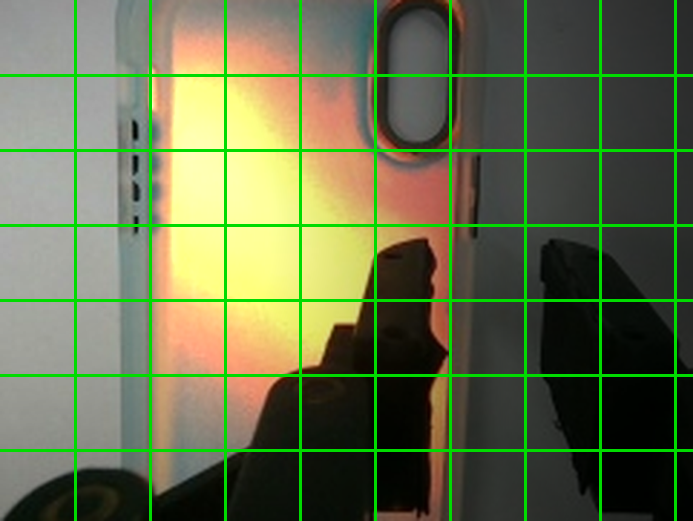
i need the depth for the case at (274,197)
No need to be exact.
134 mm.
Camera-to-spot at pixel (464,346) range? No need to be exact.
126 mm.
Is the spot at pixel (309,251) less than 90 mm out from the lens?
No.
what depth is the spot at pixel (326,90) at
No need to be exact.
128 mm.
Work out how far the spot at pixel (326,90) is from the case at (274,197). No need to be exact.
24 mm.
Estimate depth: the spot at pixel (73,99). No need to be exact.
144 mm.
